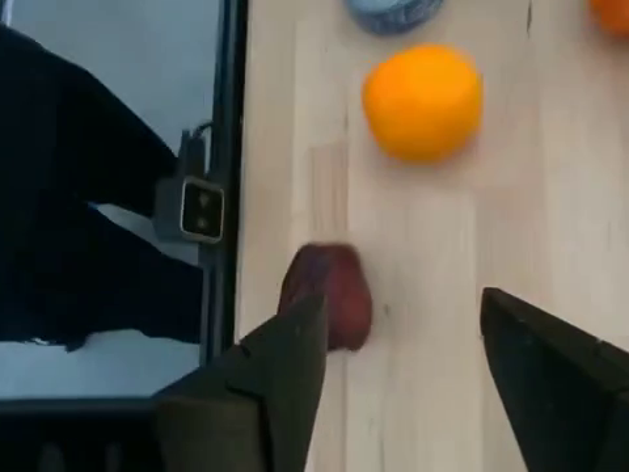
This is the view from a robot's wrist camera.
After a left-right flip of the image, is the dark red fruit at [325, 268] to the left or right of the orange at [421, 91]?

right

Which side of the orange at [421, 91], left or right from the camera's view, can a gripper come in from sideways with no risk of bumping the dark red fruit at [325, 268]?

right

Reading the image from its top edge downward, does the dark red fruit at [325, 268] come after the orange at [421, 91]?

yes

